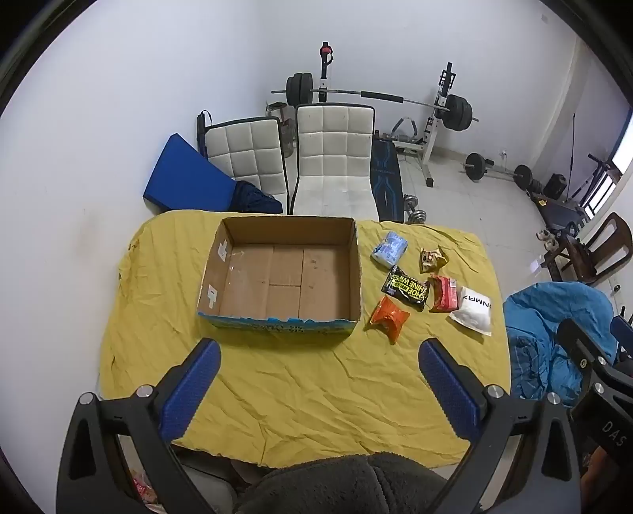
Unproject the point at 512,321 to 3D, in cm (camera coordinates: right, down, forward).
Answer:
(81.2, 22.3, 76.5)

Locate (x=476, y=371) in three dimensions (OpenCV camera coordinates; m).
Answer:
(0.387, 0.255, 0.472)

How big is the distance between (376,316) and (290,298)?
21.0 cm

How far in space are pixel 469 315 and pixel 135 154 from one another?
3.644 feet

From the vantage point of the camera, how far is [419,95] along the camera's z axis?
1615 millimetres

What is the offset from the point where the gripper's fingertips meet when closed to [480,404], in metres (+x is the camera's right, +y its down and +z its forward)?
(0.060, 0.016, -0.066)

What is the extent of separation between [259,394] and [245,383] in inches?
1.52

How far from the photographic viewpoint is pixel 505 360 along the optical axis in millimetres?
477

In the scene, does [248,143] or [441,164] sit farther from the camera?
[441,164]

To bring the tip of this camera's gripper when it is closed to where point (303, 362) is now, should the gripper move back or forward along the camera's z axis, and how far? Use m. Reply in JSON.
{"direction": "forward", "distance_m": 0.374}

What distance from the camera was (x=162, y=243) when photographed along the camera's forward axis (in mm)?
640

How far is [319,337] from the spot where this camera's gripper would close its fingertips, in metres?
0.422

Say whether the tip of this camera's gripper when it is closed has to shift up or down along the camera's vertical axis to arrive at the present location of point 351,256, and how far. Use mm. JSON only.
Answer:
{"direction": "up", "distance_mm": 65}

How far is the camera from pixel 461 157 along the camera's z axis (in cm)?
212.7

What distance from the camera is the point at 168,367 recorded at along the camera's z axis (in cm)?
46.6

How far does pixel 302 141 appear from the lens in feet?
3.692

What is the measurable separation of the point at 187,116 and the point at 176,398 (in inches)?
45.01

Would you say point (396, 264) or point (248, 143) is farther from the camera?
point (248, 143)

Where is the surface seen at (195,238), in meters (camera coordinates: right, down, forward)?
(-0.381, -0.093, 0.668)

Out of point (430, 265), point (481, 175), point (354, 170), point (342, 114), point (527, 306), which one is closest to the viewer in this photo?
point (430, 265)

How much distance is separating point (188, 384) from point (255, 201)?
1106mm

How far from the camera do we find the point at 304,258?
63.0 centimetres

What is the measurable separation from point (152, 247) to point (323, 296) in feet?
1.811

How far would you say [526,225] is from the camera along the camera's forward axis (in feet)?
5.678

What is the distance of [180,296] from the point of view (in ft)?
1.852

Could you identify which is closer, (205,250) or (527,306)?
(205,250)

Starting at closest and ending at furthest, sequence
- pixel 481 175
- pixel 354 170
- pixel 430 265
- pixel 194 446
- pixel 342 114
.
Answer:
pixel 194 446, pixel 430 265, pixel 342 114, pixel 354 170, pixel 481 175
